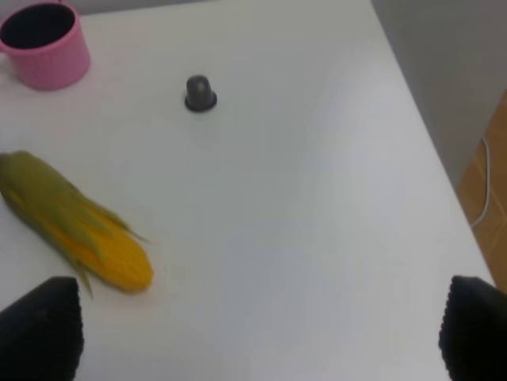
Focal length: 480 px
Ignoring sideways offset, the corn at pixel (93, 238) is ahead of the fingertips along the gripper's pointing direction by 26.4 centimetres.
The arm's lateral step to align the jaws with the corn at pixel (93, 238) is 13.8 centimetres to the left.
